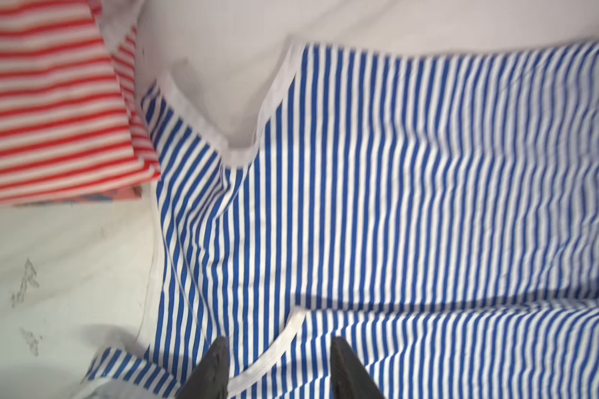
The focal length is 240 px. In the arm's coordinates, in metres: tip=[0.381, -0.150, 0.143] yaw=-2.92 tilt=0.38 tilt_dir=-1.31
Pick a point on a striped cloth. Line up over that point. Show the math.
Striped cloth: at (418, 220)
Spot straight below the gripper: (281, 261)
Gap right in the image ≈ 0.122 m
Gap up in the image ≈ 0.035 m
Image right, in the arm's axes = (cos(yaw), sin(yaw)) = (cos(-2.92), sin(-2.92)) = (-0.976, -0.220)
Image up, in the arm's axes = (-sin(yaw), cos(yaw)) = (0.220, -0.976)
Move = gap right × image right + gap up × image up = 0.122 × (-0.976, -0.220) + 0.035 × (0.220, -0.976) = (-0.111, -0.061) m
Goal = tip + move = (0.381, -0.150) + (-0.111, -0.061) = (0.270, -0.211) m
Length of the move = √((-0.111)² + (-0.061)²) = 0.127 m
Lined up before moving (within 0.02 m)? 0.127 ≥ 0.02, so no
